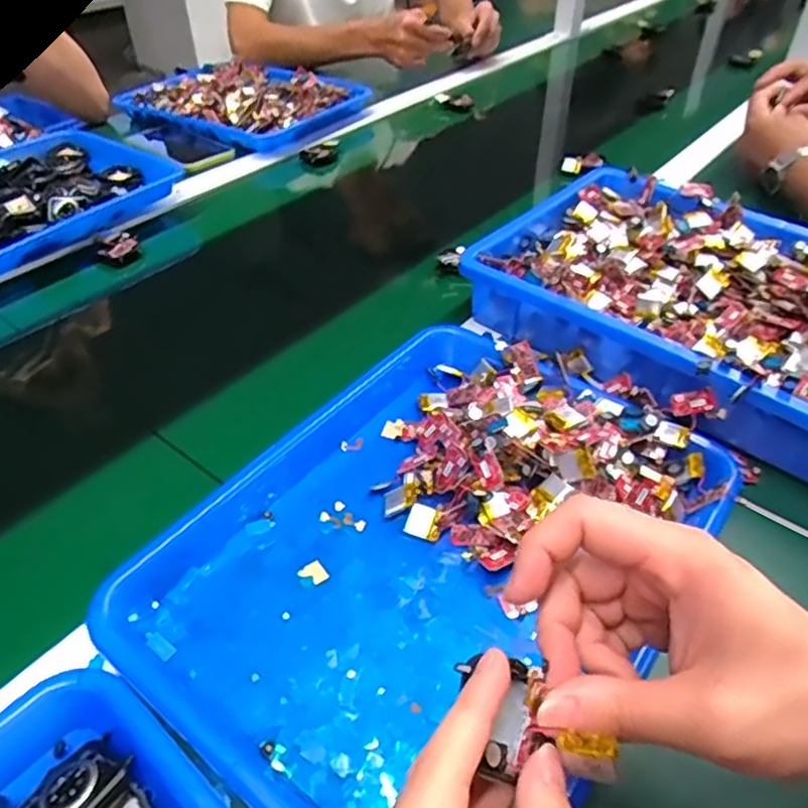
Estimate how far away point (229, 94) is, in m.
0.896
